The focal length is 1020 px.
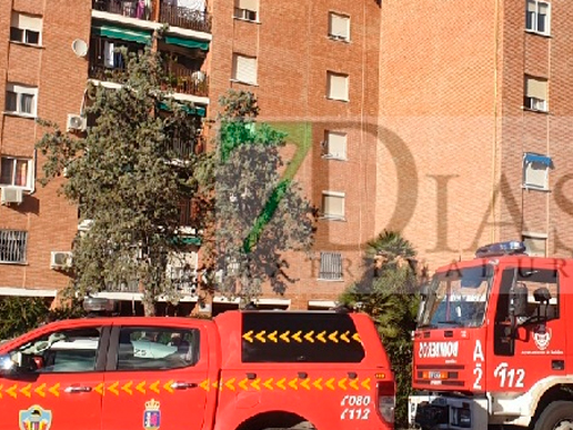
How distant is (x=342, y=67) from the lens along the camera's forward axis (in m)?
35.8

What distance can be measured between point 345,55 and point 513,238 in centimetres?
1034

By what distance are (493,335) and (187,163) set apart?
1091 centimetres

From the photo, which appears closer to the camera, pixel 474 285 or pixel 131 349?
pixel 131 349

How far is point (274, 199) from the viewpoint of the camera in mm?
23488

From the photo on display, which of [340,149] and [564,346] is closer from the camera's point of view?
[564,346]

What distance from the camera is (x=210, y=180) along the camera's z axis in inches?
865

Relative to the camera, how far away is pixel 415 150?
112 feet

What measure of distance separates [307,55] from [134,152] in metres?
15.5

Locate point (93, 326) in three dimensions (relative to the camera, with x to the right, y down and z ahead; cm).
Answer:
(-177, 102, 953)

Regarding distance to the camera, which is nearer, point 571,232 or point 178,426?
point 178,426

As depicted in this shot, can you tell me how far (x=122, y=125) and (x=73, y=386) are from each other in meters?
12.5

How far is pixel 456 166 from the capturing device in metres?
30.9

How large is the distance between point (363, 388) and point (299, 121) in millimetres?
25681

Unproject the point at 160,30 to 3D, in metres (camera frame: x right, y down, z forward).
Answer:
(-3.13, -4.59, 25.56)

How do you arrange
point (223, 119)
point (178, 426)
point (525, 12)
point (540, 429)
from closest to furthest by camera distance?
1. point (178, 426)
2. point (540, 429)
3. point (223, 119)
4. point (525, 12)

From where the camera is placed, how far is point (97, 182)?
2098 cm

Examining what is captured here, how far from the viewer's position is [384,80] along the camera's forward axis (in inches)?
1410

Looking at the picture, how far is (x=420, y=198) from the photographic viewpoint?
109ft

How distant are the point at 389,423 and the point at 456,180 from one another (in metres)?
21.8

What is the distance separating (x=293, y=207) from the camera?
23.8m

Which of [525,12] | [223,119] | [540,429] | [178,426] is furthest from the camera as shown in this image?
[525,12]

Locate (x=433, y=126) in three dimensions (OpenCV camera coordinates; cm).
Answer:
(473, -286, 3257)
